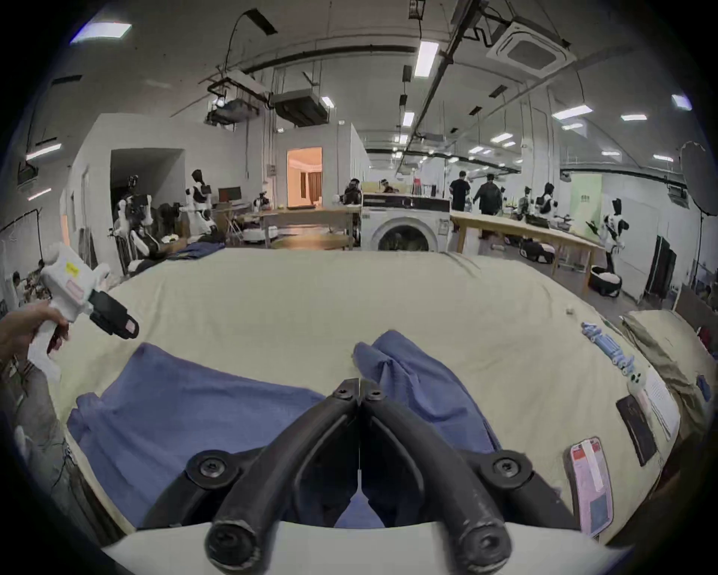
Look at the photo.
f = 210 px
If I'm looking through this camera, how far away is the point at <463, 366>? Measure in inches. Answer in JSON.
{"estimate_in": 12.1}
Distance from camera: which is greater, the point at <459, 269> or the point at <249, 157>? Answer in JSON.
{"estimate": "point at <249, 157>"}
Can you tell how far the point at <245, 389> is from the camera? Measure in inches. Answer in JSON.
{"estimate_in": 10.0}
Please report the distance between the lens and the point at <236, 281>. Measure in inches. Answer in JSON.
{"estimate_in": 24.4}
